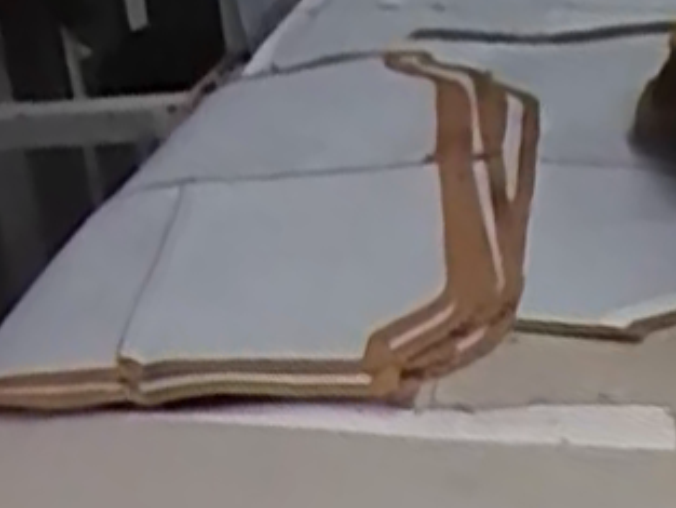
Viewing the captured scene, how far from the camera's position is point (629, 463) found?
485 millimetres

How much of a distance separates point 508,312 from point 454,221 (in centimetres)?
8.9

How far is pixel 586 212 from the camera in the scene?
798 millimetres

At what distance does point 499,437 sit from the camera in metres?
0.506

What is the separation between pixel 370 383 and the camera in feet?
1.780

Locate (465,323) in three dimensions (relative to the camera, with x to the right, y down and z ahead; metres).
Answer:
(0.053, 0.029, 0.591)

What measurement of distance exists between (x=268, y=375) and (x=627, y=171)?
0.964ft

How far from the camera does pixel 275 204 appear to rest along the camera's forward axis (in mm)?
739

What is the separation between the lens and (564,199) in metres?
0.818

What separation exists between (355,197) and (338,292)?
0.094 metres

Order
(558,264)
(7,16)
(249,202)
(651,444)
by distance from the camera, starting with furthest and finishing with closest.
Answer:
(7,16) → (558,264) → (249,202) → (651,444)

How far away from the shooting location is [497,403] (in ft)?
1.747

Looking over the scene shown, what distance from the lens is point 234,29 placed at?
1.547m

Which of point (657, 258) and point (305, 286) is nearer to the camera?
point (305, 286)

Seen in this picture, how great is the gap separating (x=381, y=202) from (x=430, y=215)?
0.142ft

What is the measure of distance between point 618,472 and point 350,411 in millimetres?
105

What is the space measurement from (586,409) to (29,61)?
155.0 cm

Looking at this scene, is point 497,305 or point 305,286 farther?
point 305,286

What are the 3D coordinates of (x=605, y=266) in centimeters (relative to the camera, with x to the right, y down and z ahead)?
(15.0, 0.7, 80.4)

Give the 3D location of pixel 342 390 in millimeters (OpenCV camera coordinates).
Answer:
(2, 52, 543)

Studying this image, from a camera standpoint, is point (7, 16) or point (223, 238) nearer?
point (223, 238)

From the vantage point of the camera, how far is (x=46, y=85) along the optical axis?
190.0cm

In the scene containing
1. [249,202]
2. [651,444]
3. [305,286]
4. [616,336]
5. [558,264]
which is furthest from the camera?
[558,264]
